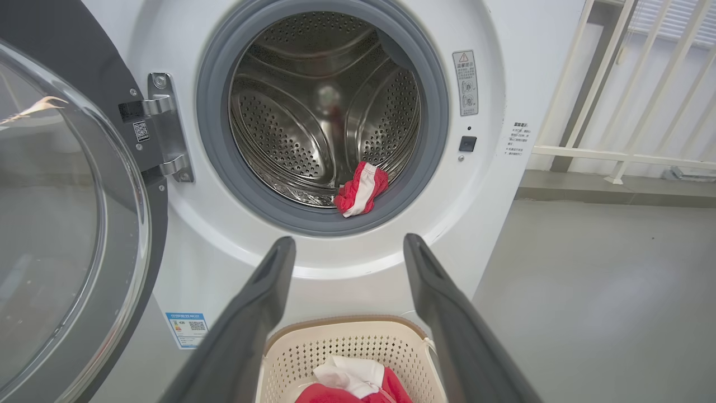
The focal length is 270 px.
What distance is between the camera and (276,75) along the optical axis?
637 mm

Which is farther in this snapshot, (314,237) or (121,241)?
(314,237)

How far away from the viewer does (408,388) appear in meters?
0.517

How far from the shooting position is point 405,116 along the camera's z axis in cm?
70.9

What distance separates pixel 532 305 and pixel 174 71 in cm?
93.5

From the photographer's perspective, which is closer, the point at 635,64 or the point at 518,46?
the point at 518,46

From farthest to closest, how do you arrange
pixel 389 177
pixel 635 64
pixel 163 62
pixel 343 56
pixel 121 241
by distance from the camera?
pixel 635 64 → pixel 343 56 → pixel 389 177 → pixel 163 62 → pixel 121 241

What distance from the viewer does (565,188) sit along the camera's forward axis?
1.372 m

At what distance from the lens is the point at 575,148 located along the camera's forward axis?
1.500 metres

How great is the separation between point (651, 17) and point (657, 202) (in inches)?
36.92

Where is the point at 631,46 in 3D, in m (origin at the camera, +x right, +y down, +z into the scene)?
(1.327, -0.829, 1.235)

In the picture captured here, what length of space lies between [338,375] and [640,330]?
82.5cm

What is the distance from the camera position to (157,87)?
313mm

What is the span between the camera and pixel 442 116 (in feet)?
1.200

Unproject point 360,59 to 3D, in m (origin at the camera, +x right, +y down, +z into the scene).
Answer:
(0.005, -0.358, 0.614)

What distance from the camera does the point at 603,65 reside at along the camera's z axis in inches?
48.85

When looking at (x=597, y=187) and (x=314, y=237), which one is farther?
(x=597, y=187)

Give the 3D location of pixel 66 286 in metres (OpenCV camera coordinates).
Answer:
(-0.269, 0.065, 0.238)

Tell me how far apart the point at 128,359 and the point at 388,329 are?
1.757 feet

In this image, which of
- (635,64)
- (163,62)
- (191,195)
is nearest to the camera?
(163,62)

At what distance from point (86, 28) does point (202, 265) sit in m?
0.323

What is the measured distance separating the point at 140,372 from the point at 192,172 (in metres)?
0.450

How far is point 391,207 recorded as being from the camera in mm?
432
